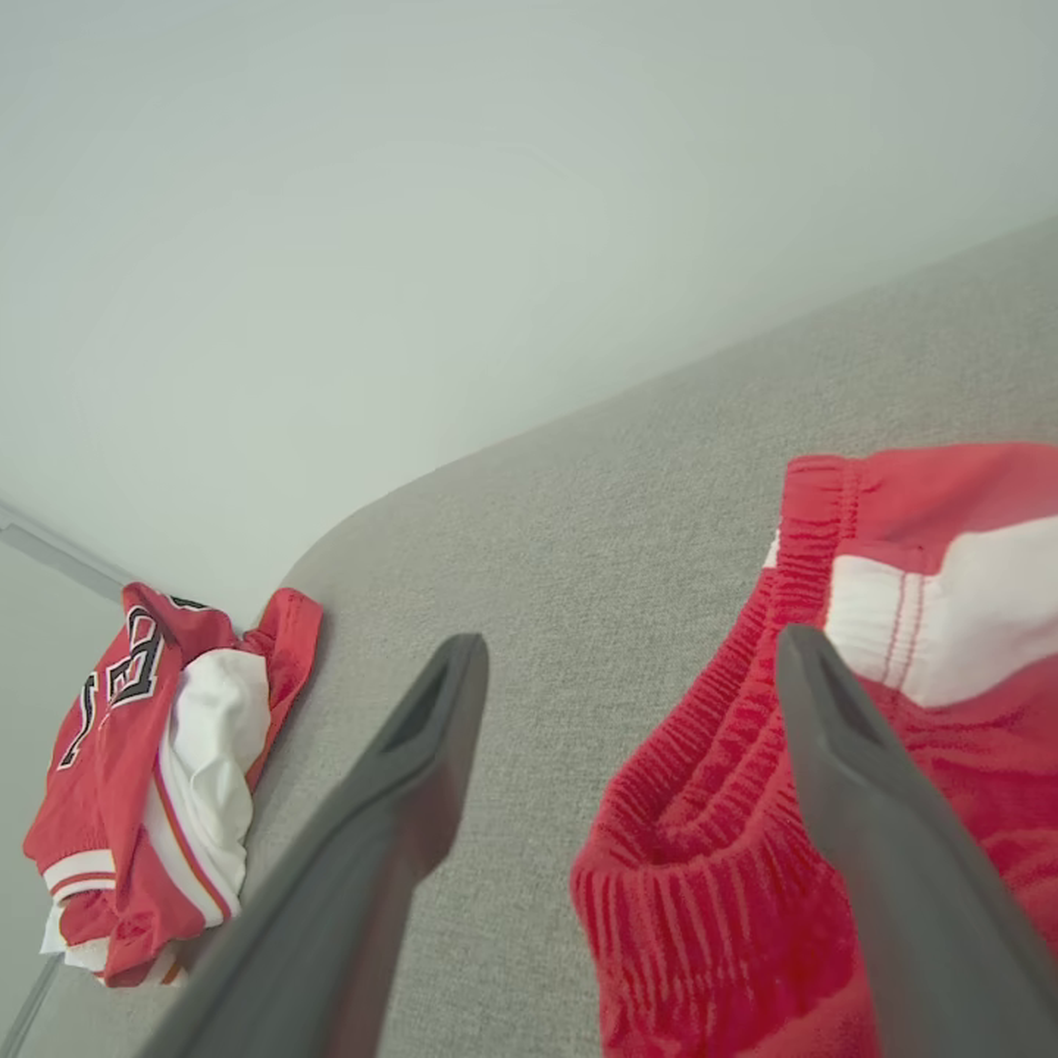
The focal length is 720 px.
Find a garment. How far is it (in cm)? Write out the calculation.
Position in the image: (188, 688)
Opposite edges: (100, 975), (211, 610)
Size in pixels = sqrt((211 - 100)^2 + (975 - 610)^2) = 382 px
Actual size: about 17.8 cm
Distance = focal length * actual size / size in pixels = 720 * 17.8 / 382 = 33.5 cm
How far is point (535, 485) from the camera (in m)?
0.34
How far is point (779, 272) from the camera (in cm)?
46.3
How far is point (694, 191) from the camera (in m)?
0.44
